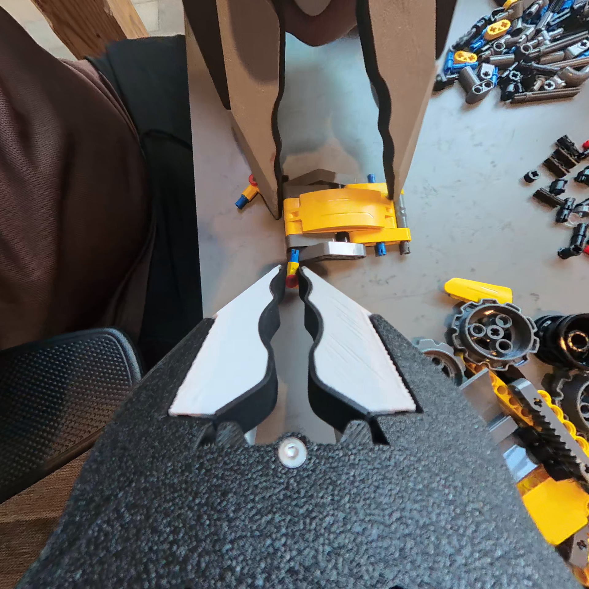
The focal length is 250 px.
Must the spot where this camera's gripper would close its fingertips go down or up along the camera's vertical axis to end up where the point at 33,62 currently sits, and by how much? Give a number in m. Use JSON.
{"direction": "up", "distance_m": 0.168}

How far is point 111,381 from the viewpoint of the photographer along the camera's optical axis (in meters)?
0.165

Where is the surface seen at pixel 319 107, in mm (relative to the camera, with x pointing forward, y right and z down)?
(181, 18, -137)

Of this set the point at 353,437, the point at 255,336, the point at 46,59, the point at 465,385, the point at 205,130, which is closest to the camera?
the point at 353,437

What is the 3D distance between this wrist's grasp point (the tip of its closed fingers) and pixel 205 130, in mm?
130

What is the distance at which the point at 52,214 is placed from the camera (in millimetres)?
187

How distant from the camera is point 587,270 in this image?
153mm

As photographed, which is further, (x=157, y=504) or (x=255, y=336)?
(x=255, y=336)

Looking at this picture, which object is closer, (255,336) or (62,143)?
(255,336)

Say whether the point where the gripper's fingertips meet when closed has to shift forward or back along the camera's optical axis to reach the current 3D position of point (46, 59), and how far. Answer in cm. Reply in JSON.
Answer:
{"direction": "forward", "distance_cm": 5.5}

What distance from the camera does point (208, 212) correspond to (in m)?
0.173

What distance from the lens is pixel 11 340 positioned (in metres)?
0.185

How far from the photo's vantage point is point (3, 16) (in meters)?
0.182

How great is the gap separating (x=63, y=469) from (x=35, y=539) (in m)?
0.210

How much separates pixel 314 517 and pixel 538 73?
0.917ft

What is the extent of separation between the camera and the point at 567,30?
6.88 inches

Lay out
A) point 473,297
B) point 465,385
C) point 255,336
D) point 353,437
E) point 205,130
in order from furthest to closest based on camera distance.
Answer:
point 205,130, point 473,297, point 465,385, point 255,336, point 353,437

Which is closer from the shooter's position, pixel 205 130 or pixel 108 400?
pixel 108 400

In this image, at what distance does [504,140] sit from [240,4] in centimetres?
18.1

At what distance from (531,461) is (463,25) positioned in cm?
29.3

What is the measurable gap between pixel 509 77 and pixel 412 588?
26.5cm

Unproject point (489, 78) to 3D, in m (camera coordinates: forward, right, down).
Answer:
(0.169, 0.133, -0.147)

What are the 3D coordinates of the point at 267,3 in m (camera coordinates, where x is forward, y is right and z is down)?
(0.095, -0.010, -0.112)

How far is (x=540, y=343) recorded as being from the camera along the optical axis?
141 millimetres

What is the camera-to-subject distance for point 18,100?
6.94 inches

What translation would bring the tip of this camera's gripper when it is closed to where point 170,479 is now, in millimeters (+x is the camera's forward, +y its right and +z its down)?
(-105, -23, 49)

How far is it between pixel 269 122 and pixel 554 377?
212 mm
